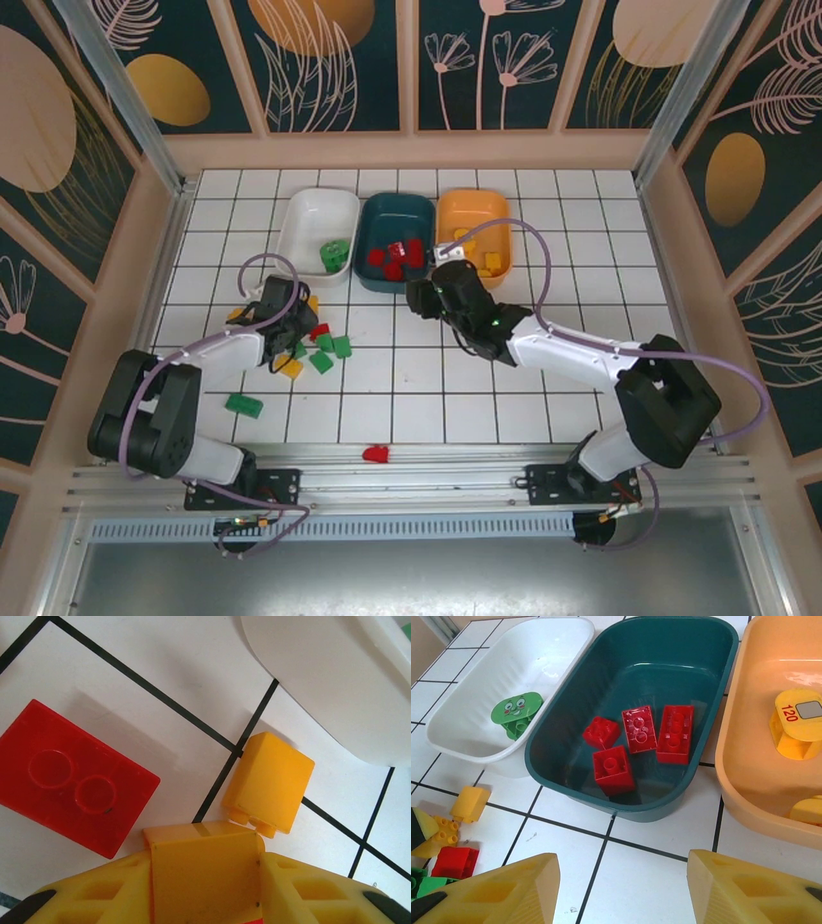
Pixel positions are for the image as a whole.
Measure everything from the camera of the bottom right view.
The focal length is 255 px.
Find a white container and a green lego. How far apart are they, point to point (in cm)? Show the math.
White container: at (539, 661), depth ≈ 41.9 cm
Green lego: at (517, 712), depth ≈ 27.9 cm
Difference across the image ≈ 12.0 cm
Depth difference = 41.9 − 27.9 = 14.0 cm
Distance = √(difference across the image² + depth difference²) = √(12.0² + 14.0²) = 18.4 cm
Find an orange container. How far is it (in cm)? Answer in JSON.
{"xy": [745, 731], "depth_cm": 26.8}
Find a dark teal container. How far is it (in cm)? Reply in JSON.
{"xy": [693, 655], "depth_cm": 31.4}
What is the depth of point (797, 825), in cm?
15.8
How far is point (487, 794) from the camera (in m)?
0.312
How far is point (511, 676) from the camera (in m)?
0.402
